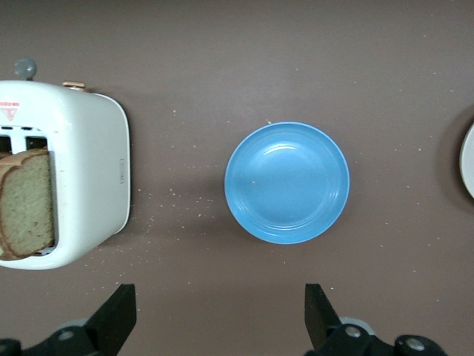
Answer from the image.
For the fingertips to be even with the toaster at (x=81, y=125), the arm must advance 17.8 centimetres.
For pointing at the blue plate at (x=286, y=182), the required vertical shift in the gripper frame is up.
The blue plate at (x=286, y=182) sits 47.4 centimetres from the camera.
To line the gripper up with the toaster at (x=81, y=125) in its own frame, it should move 17.4 centimetres left and 11.2 centimetres up.
